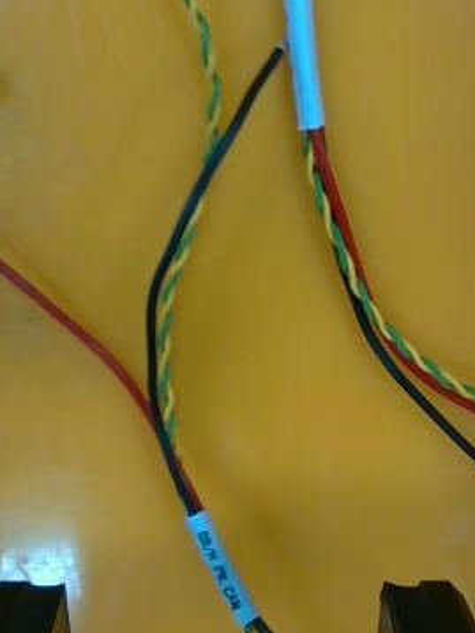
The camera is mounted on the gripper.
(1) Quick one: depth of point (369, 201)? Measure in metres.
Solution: 0.124 metres from the camera.
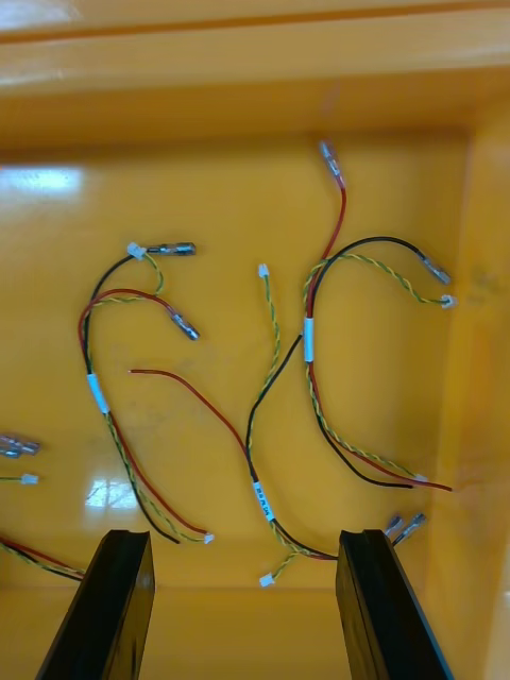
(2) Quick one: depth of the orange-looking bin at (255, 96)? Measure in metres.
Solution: 0.141 metres from the camera.
